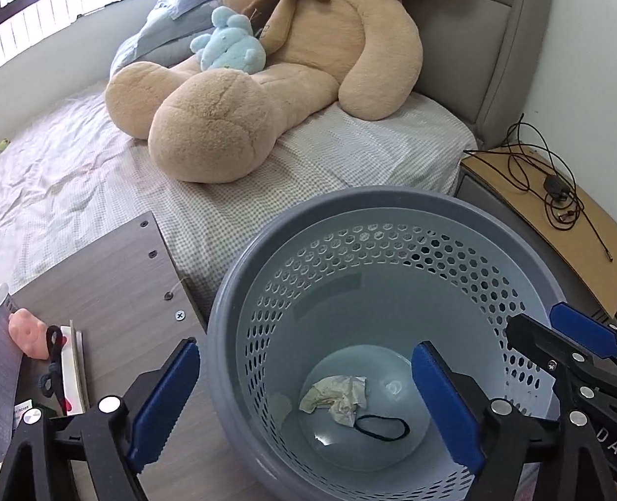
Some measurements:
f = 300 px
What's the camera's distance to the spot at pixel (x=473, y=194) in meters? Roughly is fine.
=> 0.61 m
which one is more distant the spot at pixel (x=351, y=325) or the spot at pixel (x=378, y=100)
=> the spot at pixel (x=378, y=100)
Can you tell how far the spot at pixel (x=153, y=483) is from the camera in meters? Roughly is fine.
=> 0.13 m
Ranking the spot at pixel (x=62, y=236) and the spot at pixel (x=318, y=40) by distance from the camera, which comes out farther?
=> the spot at pixel (x=318, y=40)
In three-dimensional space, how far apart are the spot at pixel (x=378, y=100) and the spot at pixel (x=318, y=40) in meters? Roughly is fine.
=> 0.22 m
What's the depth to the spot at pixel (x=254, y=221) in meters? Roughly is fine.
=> 0.43 m
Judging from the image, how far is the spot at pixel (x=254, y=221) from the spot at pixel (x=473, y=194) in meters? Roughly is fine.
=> 0.49 m
